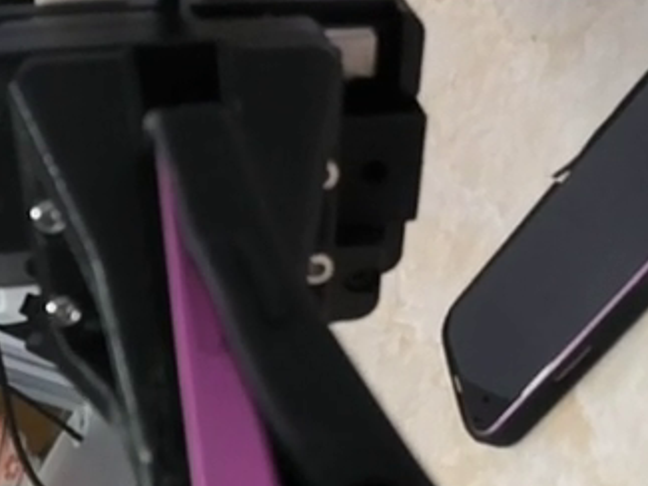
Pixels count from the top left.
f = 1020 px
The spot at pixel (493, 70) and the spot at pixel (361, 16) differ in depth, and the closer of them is the spot at pixel (361, 16).
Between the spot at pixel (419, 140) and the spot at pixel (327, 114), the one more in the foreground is the spot at pixel (327, 114).
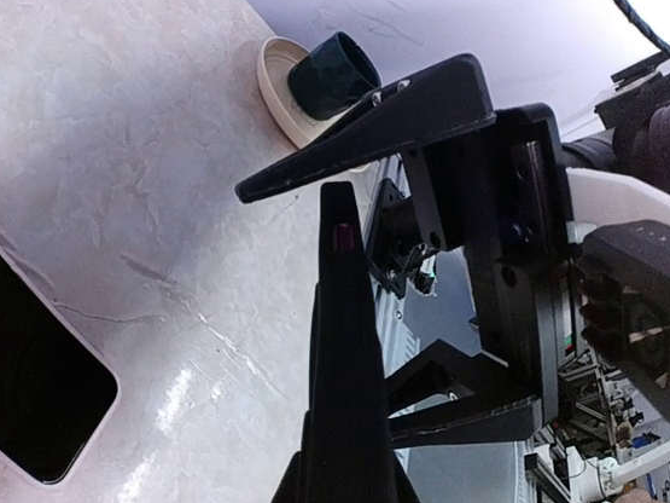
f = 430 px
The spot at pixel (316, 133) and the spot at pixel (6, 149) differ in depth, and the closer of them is the spot at pixel (6, 149).
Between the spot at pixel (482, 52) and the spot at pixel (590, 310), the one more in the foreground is the spot at pixel (590, 310).
